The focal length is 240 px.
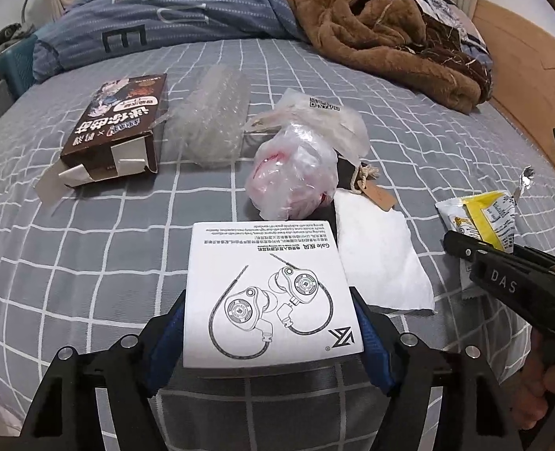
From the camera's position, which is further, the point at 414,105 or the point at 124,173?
the point at 414,105

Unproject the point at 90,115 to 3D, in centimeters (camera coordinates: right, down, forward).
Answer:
(-18.0, -11.0, 16.5)

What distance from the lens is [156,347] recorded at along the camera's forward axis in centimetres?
6.8

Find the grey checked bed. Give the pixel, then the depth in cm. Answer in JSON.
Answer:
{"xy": [73, 243], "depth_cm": 14.0}

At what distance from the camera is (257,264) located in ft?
0.335

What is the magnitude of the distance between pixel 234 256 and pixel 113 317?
0.092 meters

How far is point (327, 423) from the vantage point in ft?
0.316

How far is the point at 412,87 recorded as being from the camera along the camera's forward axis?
1.480 feet

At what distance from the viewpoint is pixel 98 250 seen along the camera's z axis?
0.143m

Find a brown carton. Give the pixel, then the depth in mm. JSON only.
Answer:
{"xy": [120, 129], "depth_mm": 155}

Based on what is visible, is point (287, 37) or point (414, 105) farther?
point (287, 37)

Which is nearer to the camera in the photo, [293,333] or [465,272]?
[293,333]

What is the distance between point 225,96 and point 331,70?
35.3cm

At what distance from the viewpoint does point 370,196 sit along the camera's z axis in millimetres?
182

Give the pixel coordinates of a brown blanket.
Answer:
(388, 35)

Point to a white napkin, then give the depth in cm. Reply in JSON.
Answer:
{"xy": [380, 259], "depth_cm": 14.7}

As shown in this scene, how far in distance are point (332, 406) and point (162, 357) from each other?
0.093 meters

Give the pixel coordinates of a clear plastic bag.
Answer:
(293, 173)

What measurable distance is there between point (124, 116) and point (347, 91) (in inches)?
13.17

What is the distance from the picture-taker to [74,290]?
0.392 feet

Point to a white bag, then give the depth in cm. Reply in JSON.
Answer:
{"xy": [329, 121], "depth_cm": 18.2}

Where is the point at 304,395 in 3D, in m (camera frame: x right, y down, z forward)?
(0.015, 0.089, 0.104)

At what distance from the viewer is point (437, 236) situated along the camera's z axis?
0.180 meters
